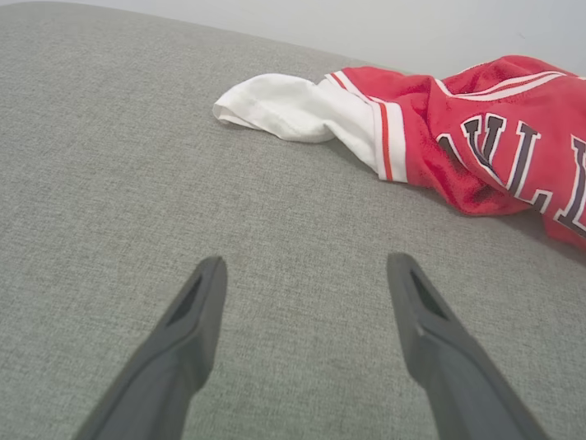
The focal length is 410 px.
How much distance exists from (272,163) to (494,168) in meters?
0.132

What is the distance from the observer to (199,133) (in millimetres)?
277

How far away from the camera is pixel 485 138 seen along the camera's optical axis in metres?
0.228

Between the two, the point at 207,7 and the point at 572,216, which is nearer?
the point at 572,216

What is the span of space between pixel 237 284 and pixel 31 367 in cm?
9.1

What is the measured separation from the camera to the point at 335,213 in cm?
23.9

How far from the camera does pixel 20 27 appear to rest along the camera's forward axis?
383 mm

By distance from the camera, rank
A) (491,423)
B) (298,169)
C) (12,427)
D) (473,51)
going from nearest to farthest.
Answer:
(491,423), (12,427), (298,169), (473,51)

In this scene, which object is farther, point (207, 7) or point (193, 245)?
point (207, 7)

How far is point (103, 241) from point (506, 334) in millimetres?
208

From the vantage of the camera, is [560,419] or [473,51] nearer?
[560,419]

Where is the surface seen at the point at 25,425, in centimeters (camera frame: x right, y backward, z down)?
(-10.2, -16.3, 7.9)

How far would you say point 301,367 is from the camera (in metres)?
0.183

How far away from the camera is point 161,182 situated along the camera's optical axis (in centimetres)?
24.2

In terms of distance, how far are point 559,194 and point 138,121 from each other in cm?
26.4

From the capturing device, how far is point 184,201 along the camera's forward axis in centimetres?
23.5

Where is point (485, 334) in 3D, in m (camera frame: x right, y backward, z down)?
(0.095, -0.200, 0.056)

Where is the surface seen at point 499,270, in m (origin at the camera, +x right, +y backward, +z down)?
(0.116, -0.225, 0.028)

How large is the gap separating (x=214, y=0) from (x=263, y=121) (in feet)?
1.379

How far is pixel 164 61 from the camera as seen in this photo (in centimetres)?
34.8

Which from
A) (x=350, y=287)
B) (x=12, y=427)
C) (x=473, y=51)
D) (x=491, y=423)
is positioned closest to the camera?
(x=491, y=423)

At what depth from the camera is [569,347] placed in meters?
0.200

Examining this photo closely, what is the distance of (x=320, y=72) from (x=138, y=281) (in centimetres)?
25.9
